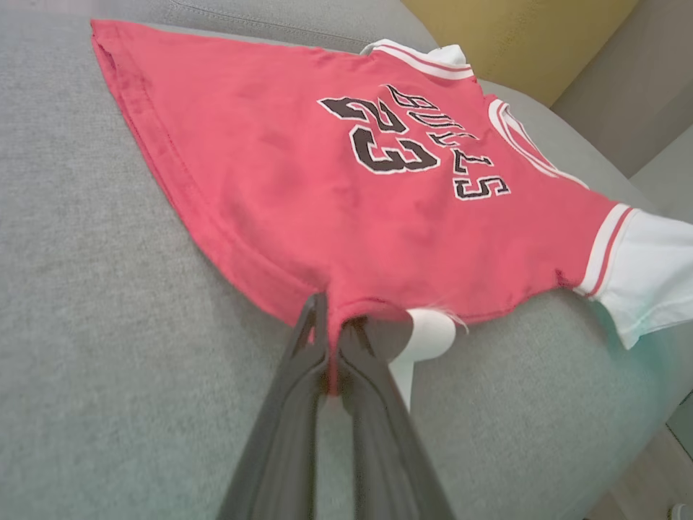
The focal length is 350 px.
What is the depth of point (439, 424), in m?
0.179
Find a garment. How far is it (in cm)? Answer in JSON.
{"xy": [364, 186], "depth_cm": 23.0}
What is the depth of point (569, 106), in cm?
83.0
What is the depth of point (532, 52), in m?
0.689
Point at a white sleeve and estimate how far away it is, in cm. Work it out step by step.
Pixel: (668, 284)
Edge pixels: (649, 214), (687, 321)
Apparent span = √((687 − 649)² + (321 − 214)²) = 114 px
Actual span ≈ 8.8 cm
Distance = focal length × actual span ÷ apparent span = 350 × 8.8 ÷ 114 = 27.0 cm
